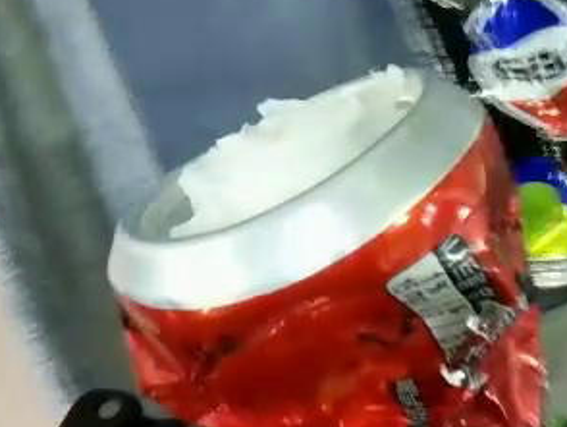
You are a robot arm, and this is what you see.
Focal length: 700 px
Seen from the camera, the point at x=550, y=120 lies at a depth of 193 millimetres.
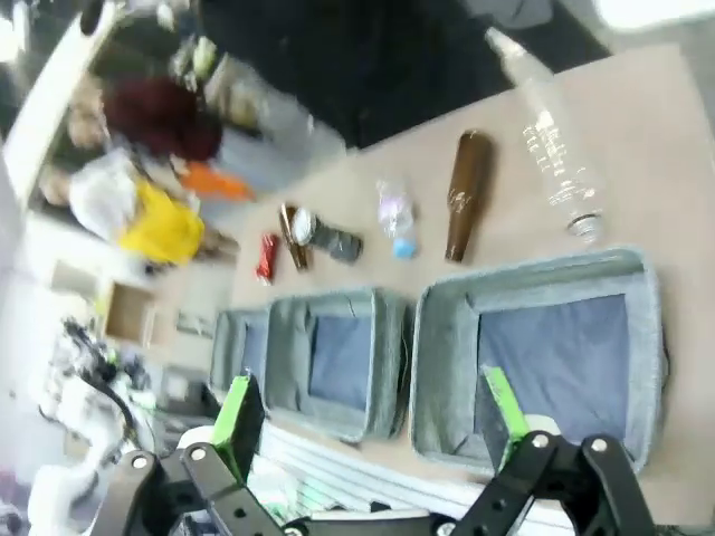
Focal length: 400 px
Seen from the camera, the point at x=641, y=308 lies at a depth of 355 millimetres.
